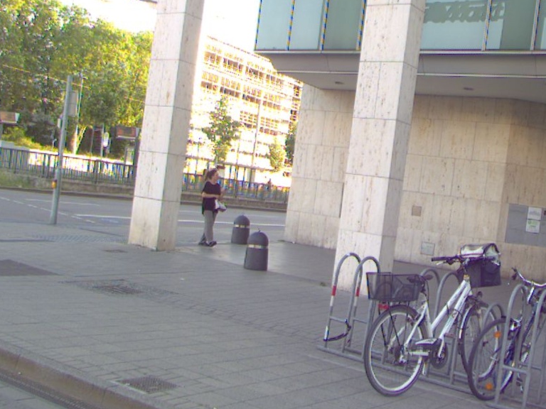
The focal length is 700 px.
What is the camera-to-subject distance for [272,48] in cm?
1714

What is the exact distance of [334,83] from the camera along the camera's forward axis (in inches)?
696

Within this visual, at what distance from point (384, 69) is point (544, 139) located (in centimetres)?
681

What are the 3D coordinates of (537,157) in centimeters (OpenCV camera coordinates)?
(636, -110, 1625)

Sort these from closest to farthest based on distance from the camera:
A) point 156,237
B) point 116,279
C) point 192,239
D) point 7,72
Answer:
point 116,279, point 156,237, point 192,239, point 7,72

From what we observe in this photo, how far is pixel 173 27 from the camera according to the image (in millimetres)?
14475

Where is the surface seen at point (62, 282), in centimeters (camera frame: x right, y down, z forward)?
(-280, 101, 983)

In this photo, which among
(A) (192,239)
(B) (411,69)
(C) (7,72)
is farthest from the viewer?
(C) (7,72)

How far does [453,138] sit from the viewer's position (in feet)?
55.8

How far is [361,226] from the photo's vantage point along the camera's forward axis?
452 inches

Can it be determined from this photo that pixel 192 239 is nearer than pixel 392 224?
No

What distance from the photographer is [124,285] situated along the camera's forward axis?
10220mm

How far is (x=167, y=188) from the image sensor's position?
47.3 feet

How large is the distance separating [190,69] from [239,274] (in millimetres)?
4463

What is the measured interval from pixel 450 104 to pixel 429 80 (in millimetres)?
1978

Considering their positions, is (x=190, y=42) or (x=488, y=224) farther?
(x=488, y=224)

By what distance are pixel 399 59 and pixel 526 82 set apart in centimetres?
429

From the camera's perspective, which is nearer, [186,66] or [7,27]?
[186,66]

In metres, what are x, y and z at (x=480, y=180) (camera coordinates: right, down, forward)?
(5.05, -0.57, 16.59)

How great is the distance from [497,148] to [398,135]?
614 centimetres

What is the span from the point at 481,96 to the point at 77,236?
31.7ft

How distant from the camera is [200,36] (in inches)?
576

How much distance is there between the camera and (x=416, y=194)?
17.5m
